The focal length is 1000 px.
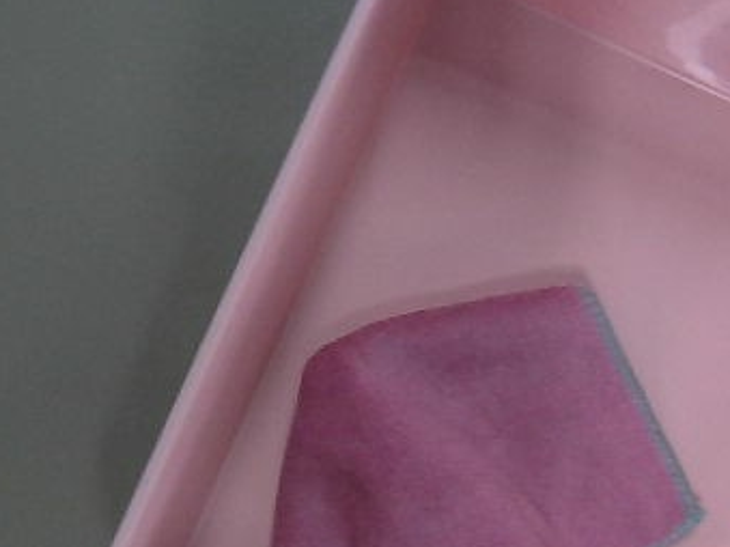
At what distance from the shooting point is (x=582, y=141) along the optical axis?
39.4 centimetres

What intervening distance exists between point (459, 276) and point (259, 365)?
85 millimetres

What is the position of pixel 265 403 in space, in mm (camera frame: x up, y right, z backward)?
(-51, -38, -391)

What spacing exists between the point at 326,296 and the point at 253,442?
64mm

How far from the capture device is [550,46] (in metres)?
0.396

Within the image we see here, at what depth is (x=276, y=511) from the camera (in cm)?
37.4

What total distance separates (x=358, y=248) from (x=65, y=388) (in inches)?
4.98

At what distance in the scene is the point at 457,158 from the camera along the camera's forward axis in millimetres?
394

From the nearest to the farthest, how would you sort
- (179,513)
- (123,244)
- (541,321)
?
1. (179,513)
2. (541,321)
3. (123,244)

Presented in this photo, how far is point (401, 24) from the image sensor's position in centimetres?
36.2

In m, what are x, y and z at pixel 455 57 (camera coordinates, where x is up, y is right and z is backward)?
(0.085, 0.036, -0.396)

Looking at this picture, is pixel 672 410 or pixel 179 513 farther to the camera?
pixel 672 410

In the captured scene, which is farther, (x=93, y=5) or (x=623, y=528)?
(x=93, y=5)

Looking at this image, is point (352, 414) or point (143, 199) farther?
point (143, 199)

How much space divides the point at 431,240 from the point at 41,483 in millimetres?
179

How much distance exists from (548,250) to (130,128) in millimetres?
171

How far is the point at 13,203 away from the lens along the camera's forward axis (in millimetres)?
404

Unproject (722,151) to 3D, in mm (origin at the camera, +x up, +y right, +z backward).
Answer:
(49, 144, -393)

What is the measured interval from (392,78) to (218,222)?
0.292ft

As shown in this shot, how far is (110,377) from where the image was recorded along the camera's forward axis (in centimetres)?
40.0

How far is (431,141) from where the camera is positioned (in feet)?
1.295

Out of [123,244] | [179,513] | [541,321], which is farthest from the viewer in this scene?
[123,244]

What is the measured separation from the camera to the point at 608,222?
1.287 feet
